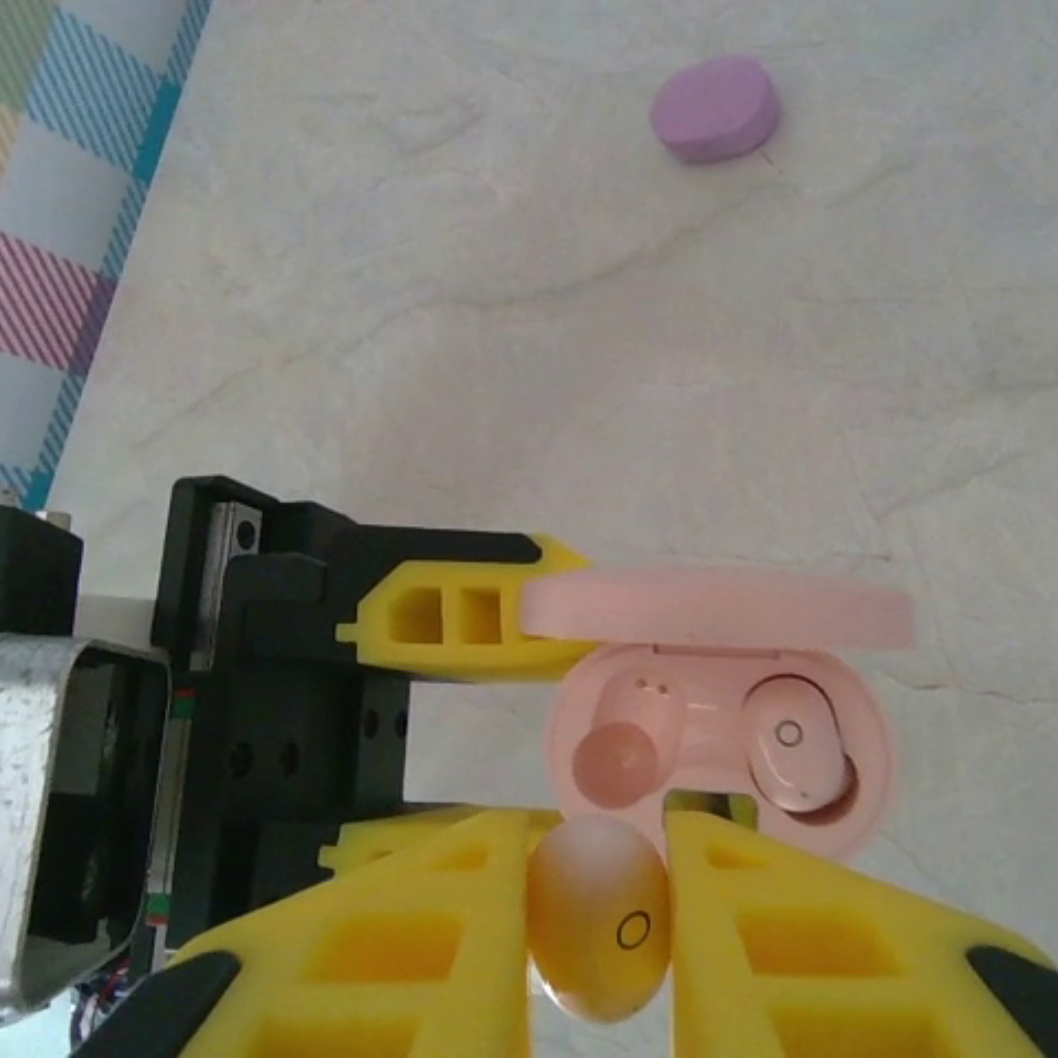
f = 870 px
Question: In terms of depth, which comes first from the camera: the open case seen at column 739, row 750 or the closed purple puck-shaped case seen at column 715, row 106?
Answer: open case

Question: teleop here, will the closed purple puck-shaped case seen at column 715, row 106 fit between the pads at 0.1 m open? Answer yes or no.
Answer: Yes.

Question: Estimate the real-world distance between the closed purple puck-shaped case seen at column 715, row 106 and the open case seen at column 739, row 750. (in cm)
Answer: 35.2

